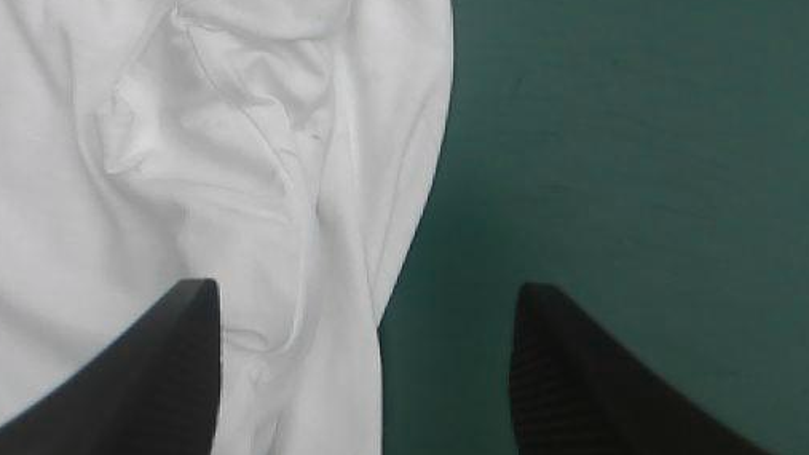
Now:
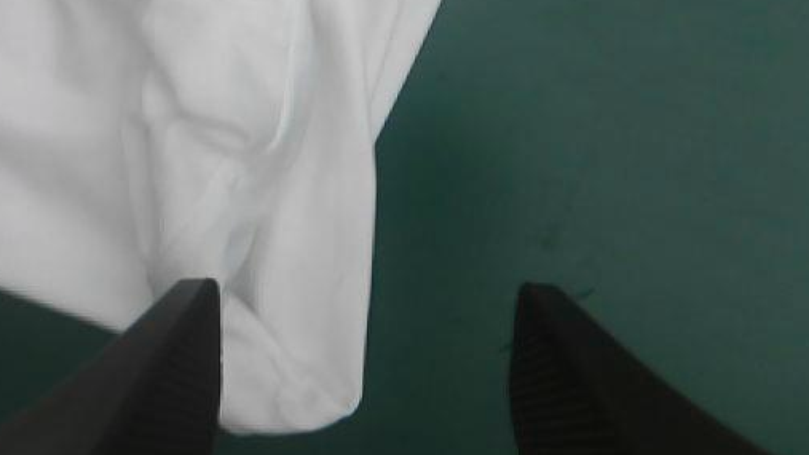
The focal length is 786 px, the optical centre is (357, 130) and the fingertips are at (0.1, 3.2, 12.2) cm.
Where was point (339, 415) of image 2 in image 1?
out of view
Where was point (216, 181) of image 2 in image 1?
[242, 378]
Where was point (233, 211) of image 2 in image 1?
[258, 404]
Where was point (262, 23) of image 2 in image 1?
[276, 234]
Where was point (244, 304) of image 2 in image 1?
out of view
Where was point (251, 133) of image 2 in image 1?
[270, 336]
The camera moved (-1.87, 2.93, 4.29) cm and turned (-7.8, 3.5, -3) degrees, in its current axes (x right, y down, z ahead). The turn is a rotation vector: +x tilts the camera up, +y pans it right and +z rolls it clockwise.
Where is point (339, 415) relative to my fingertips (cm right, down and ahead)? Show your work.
Match in image 1: out of view, so can't triangulate
Estimated depth: about 27.7 cm
Right of the camera = (x - centre x) * depth / focal length = (339 - 357) * 27.7 / 786 = -0.6 cm
Down from the camera = (y - centre y) * depth / focal length = (415 - 130) * 27.7 / 786 = 10.0 cm
Offset = (right, down, depth) - fingertips = (-0.6, 10.0, 27.7) - (0.1, 3.2, 12.2) = (-0.7, 6.8, 15.5) cm
Would the fingertips close on that exact spot? no
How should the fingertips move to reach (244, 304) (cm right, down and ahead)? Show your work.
Match in image 1: out of view, so can't triangulate
Estimated depth: about 27.0 cm
Right of the camera = (x - centre x) * depth / focal length = (244 - 357) * 27.0 / 786 = -3.9 cm
Down from the camera = (y - centre y) * depth / focal length = (304 - 130) * 27.0 / 786 = 6.0 cm
Offset = (right, down, depth) - fingertips = (-3.9, 6.0, 27.0) - (0.1, 3.2, 12.2) = (-4.0, 2.8, 14.8) cm
Would the fingertips close on that exact spot? no
